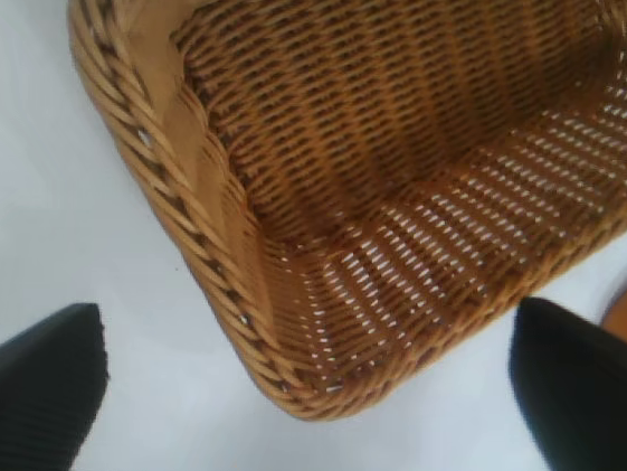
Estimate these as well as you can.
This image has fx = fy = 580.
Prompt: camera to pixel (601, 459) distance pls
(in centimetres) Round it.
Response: Roughly 9 centimetres.

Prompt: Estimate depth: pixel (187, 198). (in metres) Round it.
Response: I'd say 0.18 metres.

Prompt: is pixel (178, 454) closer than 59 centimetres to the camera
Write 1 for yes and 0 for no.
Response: 1

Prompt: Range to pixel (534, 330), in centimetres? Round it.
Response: About 11 centimetres from the camera.

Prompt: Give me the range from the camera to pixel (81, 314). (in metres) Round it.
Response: Estimated at 0.11 metres.

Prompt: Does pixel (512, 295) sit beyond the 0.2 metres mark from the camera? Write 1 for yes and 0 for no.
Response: 1

